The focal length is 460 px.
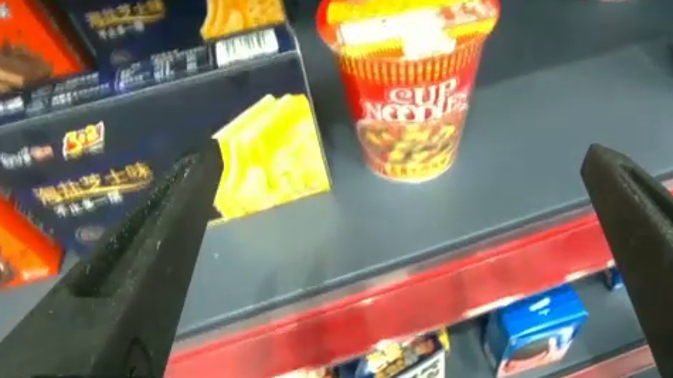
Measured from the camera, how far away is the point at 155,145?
241mm

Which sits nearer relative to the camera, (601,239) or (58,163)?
(58,163)

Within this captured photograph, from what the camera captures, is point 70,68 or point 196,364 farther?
point 70,68

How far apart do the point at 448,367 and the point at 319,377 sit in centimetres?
18.8

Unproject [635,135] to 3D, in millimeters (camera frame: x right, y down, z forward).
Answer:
(205, -37, 303)

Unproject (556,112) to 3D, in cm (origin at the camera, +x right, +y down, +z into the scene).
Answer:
(16.0, -5.6, 32.6)

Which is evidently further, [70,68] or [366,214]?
[70,68]

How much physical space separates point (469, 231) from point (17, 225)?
10.00 inches

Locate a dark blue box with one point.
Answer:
(155, 166)

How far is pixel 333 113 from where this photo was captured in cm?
35.1

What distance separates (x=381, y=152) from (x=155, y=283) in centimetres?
20.9

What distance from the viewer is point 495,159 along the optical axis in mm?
306

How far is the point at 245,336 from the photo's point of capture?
255mm

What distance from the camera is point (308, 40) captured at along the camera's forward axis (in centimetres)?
42.1

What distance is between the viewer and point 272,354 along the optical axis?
0.859 feet

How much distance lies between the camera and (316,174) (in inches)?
11.42

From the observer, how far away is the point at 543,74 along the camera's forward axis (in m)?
0.35

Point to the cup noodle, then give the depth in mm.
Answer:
[405, 72], 221 mm

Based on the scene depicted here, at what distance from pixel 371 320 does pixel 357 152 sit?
0.382ft
